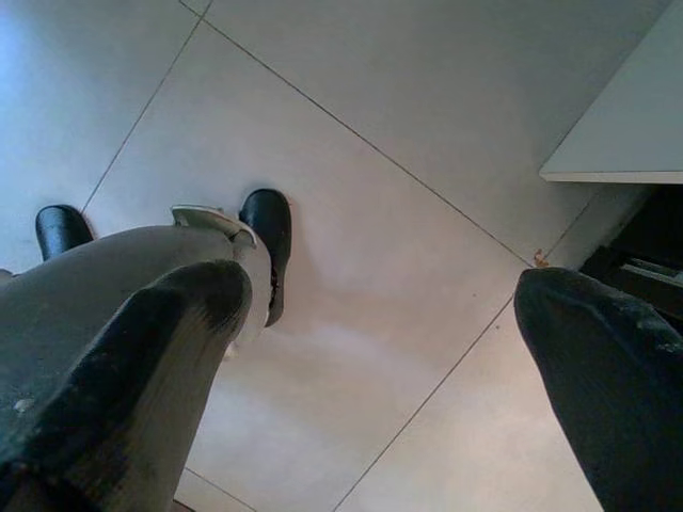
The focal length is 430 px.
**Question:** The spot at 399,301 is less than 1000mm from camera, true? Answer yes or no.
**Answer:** Yes

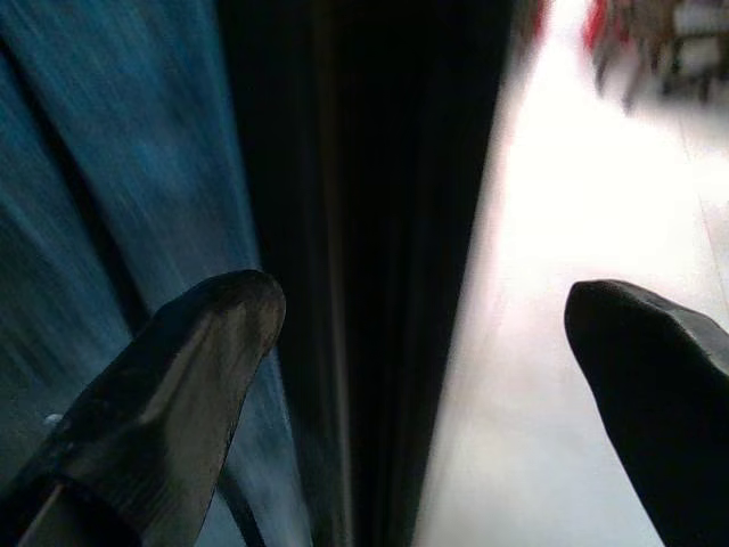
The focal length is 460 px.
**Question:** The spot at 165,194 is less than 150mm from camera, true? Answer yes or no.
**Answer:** Yes

